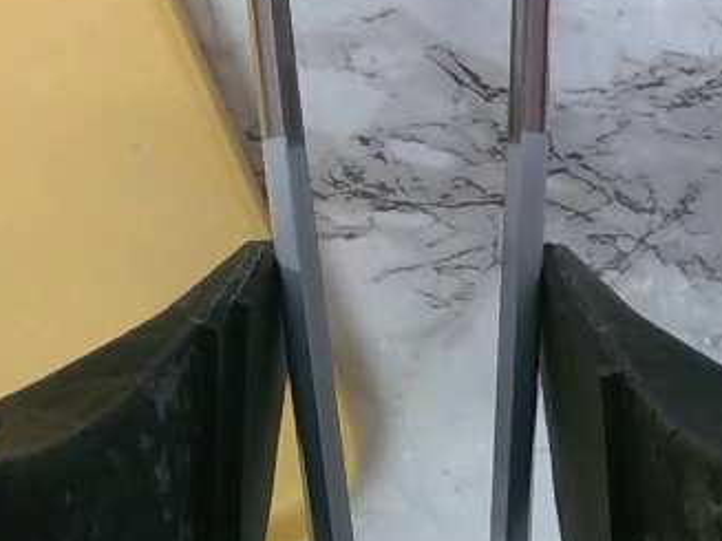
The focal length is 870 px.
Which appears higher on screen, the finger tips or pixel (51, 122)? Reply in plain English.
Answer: In the picture, pixel (51, 122) appears higher than the finger tips.
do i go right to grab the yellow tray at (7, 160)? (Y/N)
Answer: N.
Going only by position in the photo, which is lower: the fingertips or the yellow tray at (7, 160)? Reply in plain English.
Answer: The fingertips are lower in the photo.
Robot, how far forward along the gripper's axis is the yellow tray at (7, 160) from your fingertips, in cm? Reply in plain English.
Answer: Measured along the approach axis, the fingertips are short of the yellow tray at (7, 160) by 6.8 cm.
